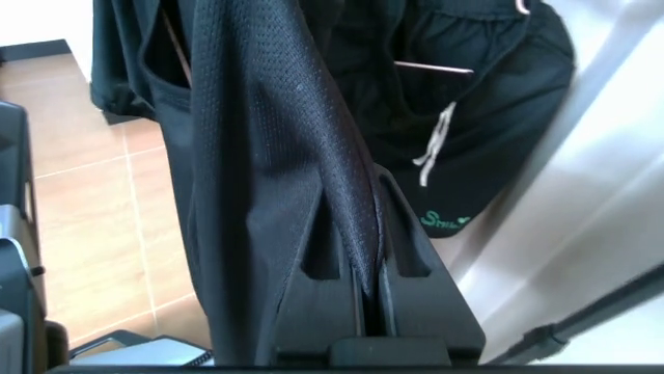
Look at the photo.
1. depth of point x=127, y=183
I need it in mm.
1361 mm.
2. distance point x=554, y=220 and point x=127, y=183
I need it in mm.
1457 mm.
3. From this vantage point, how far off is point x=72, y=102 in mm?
1619 mm.
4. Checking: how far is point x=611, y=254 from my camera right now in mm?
492 mm.
